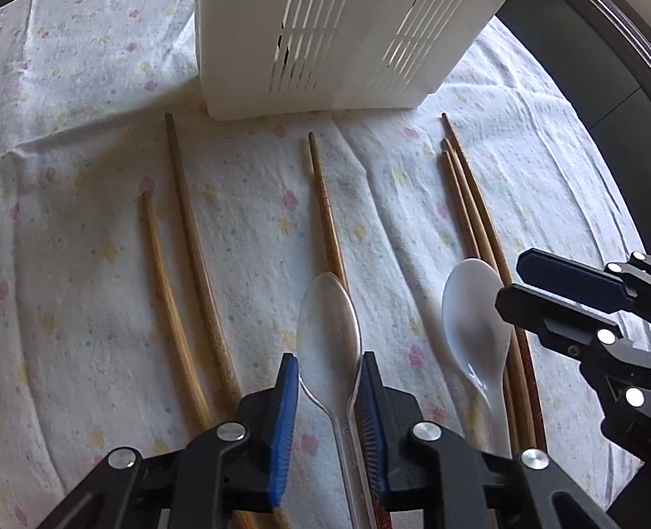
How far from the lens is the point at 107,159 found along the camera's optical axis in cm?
14.6

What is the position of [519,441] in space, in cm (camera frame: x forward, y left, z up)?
(15.1, -10.3, -9.2)

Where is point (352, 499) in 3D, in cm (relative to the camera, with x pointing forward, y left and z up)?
(12.3, -1.1, -9.5)

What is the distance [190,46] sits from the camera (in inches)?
7.18

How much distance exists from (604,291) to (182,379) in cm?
18.5

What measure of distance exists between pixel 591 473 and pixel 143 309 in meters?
0.279

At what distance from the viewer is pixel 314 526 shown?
0.118 metres

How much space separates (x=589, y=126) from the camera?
47.7 centimetres

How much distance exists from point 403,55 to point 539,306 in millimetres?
132

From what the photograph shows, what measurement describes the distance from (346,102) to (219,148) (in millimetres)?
74

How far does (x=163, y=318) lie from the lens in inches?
5.17

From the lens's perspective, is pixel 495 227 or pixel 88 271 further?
pixel 495 227

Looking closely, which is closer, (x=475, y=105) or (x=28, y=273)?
(x=28, y=273)

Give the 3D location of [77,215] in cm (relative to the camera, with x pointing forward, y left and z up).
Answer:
(13.4, 11.3, 2.3)

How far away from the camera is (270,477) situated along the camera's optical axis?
0.068 m

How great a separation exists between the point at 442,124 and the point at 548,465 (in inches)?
7.97

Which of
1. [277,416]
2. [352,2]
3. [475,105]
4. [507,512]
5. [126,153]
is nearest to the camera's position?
[507,512]

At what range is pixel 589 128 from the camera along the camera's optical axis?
1.568 ft

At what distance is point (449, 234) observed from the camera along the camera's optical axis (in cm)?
18.1

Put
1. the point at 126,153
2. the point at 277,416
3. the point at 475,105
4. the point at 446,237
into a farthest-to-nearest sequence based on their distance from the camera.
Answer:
the point at 475,105
the point at 446,237
the point at 126,153
the point at 277,416

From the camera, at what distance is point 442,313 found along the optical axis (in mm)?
157

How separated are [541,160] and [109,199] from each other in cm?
28.4

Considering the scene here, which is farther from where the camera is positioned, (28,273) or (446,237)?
(446,237)
